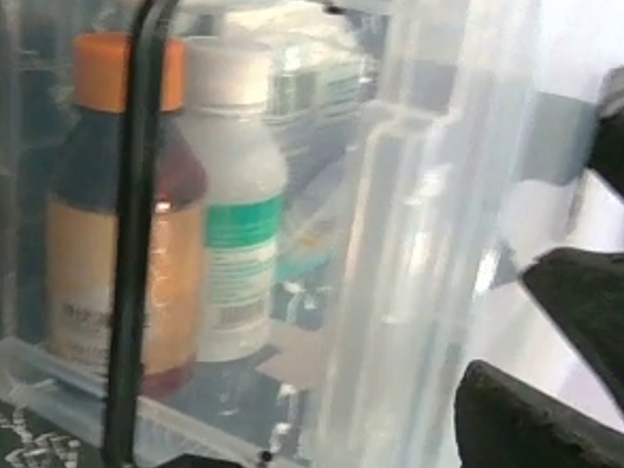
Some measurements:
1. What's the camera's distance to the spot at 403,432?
About 15.9 cm from the camera.
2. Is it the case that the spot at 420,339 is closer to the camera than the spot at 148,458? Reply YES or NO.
YES
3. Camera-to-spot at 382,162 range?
Somewhere near 14.1 cm.
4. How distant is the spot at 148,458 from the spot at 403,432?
It's about 6.4 cm.
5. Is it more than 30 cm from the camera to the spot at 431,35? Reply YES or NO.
NO
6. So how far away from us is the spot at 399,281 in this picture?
Around 14.6 cm.
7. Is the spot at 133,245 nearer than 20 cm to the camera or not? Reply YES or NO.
YES
